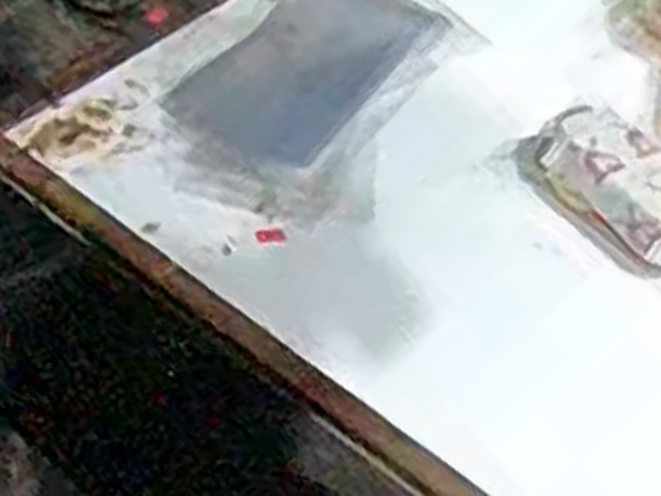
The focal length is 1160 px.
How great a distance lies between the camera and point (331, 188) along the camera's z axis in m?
0.87

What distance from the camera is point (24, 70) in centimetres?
139.8

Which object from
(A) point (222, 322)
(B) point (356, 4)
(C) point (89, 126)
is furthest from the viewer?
(B) point (356, 4)

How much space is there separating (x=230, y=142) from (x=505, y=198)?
209 millimetres

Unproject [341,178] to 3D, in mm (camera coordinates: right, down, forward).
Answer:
(8, -53, 877)

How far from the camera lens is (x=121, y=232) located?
2.707ft

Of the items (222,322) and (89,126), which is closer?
(222,322)

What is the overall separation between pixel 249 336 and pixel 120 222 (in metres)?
0.13

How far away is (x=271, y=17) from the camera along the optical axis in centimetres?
97.5

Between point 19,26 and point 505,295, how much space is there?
0.80 m

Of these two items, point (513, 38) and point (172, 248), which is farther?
point (513, 38)

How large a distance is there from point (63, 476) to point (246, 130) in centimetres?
31.9

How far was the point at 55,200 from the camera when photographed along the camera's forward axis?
82.8 centimetres

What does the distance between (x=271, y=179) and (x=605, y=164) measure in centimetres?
24.0

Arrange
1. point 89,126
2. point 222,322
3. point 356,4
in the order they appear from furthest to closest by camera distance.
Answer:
1. point 356,4
2. point 89,126
3. point 222,322

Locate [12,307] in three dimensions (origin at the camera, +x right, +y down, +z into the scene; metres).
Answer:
(-0.250, 0.047, 0.898)

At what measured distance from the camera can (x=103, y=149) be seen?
0.86m

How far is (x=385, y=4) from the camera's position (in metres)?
1.00

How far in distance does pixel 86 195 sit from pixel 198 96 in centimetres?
13.6

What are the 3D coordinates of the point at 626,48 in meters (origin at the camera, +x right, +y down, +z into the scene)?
(0.255, -0.173, 1.024)

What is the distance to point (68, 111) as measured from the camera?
887 mm

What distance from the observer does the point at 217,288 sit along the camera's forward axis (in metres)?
0.81

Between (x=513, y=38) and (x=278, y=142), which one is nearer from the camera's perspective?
(x=278, y=142)
